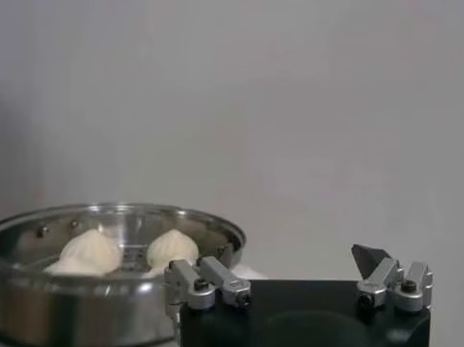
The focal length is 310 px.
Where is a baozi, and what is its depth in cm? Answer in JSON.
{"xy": [173, 246], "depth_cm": 45.0}
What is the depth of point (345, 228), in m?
0.558
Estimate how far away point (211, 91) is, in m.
0.584
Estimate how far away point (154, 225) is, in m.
0.528
